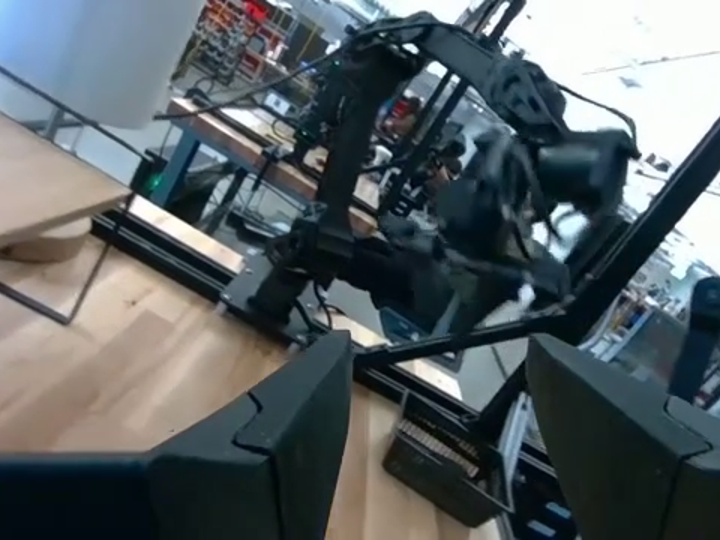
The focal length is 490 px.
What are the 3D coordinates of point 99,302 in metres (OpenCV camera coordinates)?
(-0.277, 0.035, 0.536)

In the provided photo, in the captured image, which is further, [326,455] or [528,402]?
[528,402]

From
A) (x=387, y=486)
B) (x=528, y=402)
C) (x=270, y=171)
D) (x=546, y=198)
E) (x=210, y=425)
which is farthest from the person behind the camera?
(x=270, y=171)

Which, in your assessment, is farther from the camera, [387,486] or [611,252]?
[611,252]

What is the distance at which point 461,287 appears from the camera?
0.43m

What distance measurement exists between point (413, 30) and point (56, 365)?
50.4 centimetres

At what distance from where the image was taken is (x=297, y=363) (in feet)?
0.29

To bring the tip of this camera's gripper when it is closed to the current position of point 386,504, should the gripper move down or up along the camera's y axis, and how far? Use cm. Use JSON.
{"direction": "down", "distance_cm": 22.5}

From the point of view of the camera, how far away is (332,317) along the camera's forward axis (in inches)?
31.39

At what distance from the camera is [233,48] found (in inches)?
161.30

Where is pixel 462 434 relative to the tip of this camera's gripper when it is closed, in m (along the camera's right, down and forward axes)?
(0.118, 0.196, 0.522)

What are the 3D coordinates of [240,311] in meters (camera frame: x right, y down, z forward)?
(-0.154, 0.054, 0.645)

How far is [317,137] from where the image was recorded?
1806 mm

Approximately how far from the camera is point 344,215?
2.058 ft

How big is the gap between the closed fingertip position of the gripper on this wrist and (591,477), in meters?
0.04

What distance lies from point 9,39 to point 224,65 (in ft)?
13.39

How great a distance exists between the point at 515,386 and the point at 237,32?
416.5cm

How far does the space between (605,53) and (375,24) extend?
12.998 ft

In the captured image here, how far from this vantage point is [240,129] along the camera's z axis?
5.768 feet

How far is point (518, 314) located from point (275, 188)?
1.15m

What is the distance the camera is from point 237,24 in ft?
13.24

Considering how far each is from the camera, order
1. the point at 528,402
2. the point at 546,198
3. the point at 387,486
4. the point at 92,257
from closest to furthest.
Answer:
the point at 546,198
the point at 387,486
the point at 92,257
the point at 528,402

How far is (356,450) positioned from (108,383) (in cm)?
26.6

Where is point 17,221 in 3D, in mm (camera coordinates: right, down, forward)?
(-215, -31, 318)

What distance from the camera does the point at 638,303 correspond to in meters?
3.38

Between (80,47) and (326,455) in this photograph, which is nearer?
(326,455)

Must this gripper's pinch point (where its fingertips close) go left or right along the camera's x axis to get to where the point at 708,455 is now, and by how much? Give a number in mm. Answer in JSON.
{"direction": "right", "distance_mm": 24}
